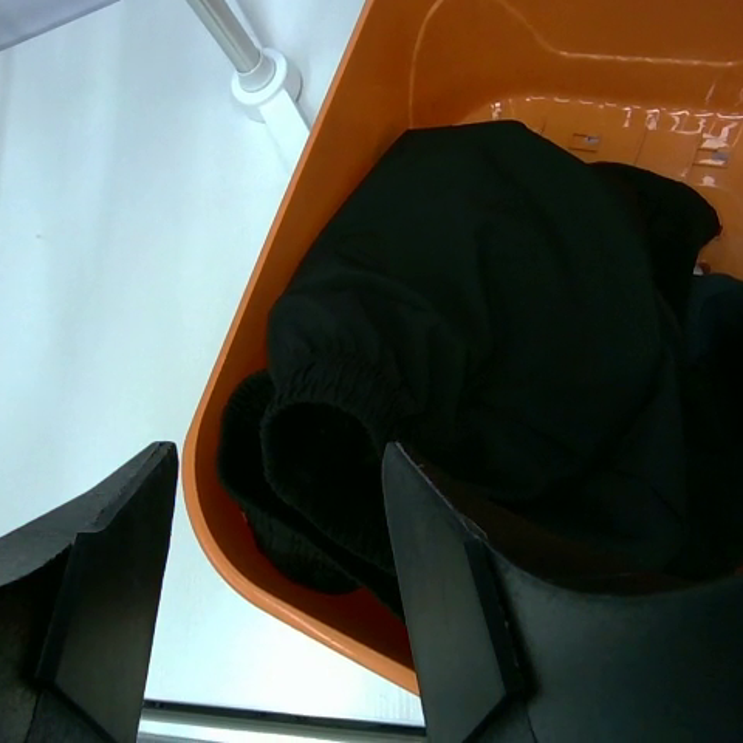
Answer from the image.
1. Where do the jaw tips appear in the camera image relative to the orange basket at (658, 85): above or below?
Below.
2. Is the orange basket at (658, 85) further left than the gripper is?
Nope.
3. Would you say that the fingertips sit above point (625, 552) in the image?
Yep.
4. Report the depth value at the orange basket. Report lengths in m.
0.383 m.
